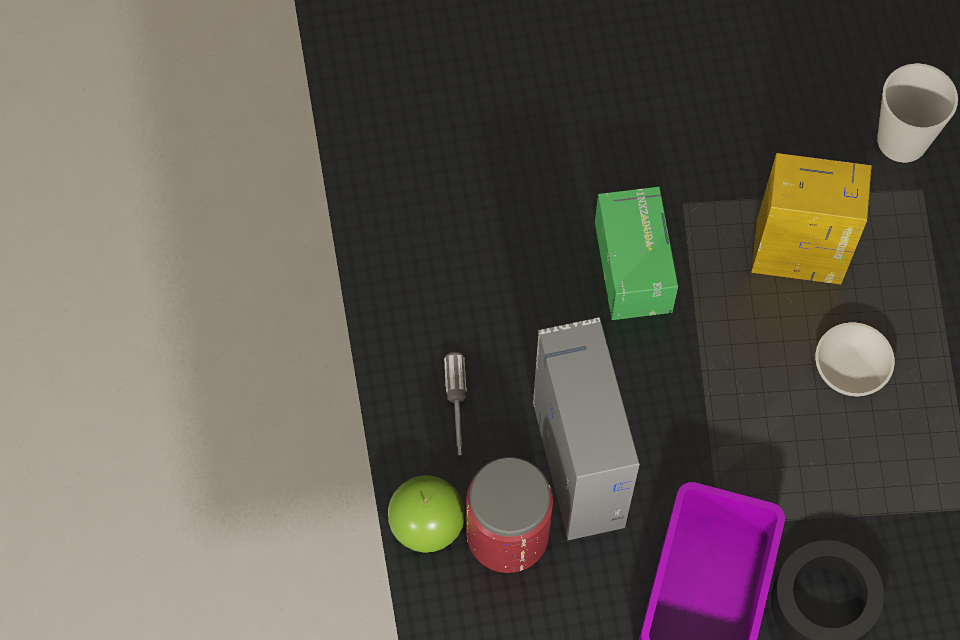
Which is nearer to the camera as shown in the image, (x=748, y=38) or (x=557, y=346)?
(x=557, y=346)

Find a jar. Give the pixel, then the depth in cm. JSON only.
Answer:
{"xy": [508, 514], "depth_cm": 209.1}

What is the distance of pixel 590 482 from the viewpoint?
205.4 cm

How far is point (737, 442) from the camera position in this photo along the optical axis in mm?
2266

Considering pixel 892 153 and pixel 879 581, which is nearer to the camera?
pixel 879 581

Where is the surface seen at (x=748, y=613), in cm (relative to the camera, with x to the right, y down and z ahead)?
(27.8, 30.4, 219.2)

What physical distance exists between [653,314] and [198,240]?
1.261m

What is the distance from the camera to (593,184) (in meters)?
2.384

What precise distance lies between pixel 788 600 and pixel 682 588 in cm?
11.5

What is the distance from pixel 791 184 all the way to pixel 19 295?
157.4 cm

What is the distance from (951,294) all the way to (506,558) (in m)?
0.591

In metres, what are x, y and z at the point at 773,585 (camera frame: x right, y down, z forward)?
(0.306, 0.277, 2.205)

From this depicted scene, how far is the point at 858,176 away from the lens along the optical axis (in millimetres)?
2201

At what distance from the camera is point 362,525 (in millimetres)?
3217

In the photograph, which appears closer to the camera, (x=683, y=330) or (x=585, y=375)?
(x=585, y=375)

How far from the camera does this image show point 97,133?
347.2cm

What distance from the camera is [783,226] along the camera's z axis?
2.224 metres

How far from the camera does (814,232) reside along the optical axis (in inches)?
87.66
